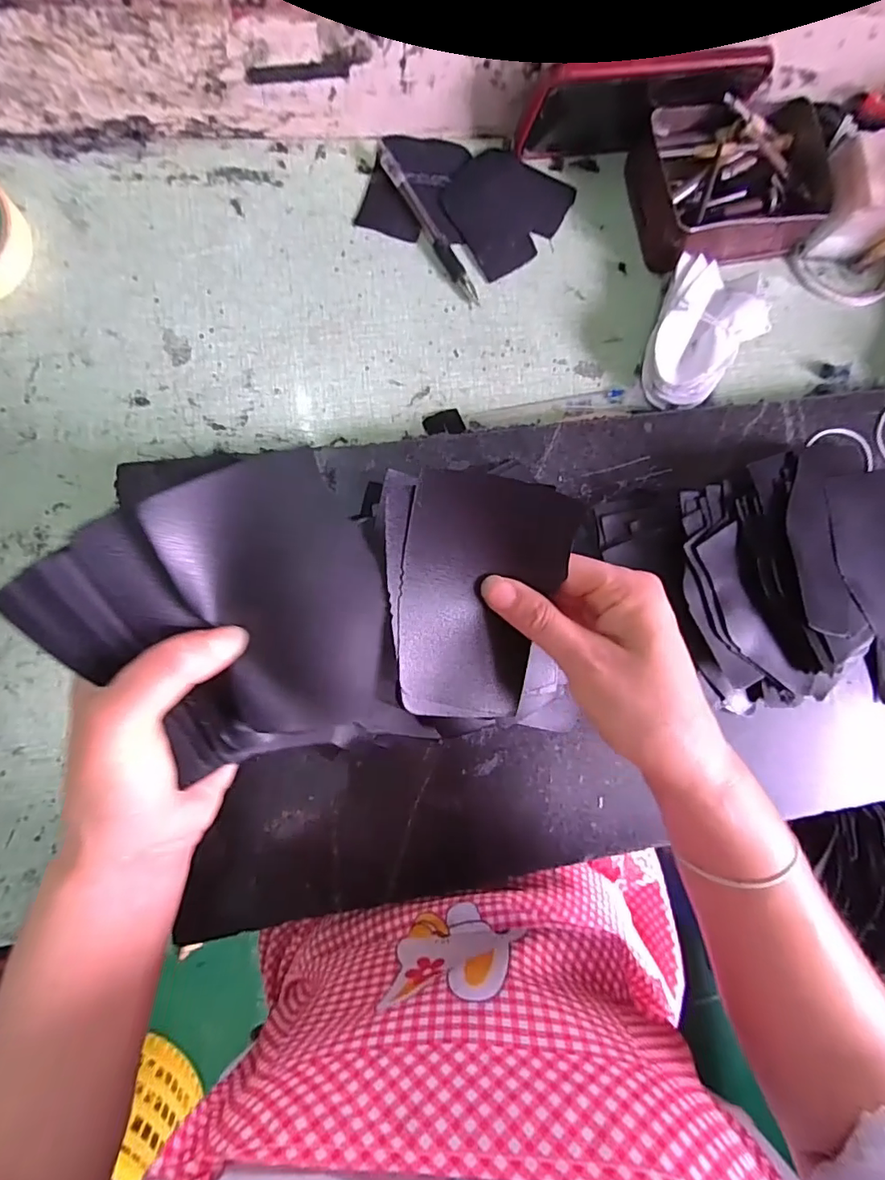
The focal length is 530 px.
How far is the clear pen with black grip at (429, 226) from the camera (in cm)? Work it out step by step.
Opposite edges: (378, 142), (476, 305)
Real size ~ 13.6 cm
Size in pixels = sqrt((476 - 378)**2 + (305 - 142)**2) = 190 px
Depth = focal length * real size / size in pixels = 530 * 13.6 / 190 = 37.9 cm
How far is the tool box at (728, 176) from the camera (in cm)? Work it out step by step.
Opposite edges: (625, 185), (831, 185)
Real size ~ 15.1 cm
Size in pixels = 831 - 625 = 206 px
Depth = focal length * real size / size in pixels = 530 * 15.1 / 206 = 38.8 cm
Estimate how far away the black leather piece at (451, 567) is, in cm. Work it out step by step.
Opposite edges: (480, 470), (480, 722)
Real size ~ 11.2 cm
Size in pixels = 722 - 470 = 252 px
Depth = focal length * real size / size in pixels = 530 * 11.2 / 252 = 23.6 cm
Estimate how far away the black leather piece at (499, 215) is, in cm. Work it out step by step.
Opposite edges: (572, 187), (486, 281)
Real size ~ 9.5 cm
Size in pixels = sqrt((572 - 486)**2 + (281 - 187)**2) = 127 px
Depth = focal length * real size / size in pixels = 530 * 9.5 / 127 = 39.6 cm
